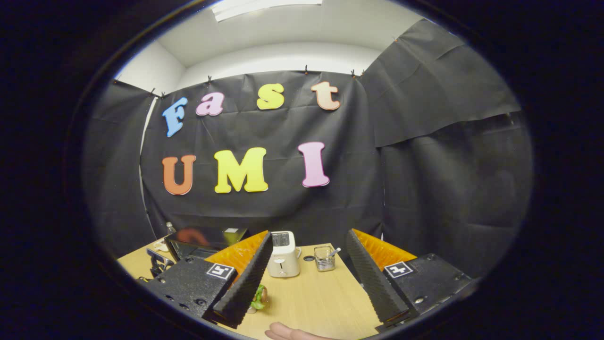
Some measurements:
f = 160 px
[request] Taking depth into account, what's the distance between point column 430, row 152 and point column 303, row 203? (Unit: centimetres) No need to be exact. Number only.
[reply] 79
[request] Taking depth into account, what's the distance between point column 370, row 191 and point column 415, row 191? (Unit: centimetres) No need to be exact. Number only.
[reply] 35
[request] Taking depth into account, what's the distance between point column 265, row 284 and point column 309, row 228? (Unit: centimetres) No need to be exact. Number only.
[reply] 54
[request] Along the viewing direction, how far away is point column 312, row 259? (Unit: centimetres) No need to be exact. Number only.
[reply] 69
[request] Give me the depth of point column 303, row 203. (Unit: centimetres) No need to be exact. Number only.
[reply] 94
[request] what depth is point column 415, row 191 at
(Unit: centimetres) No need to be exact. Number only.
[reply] 65
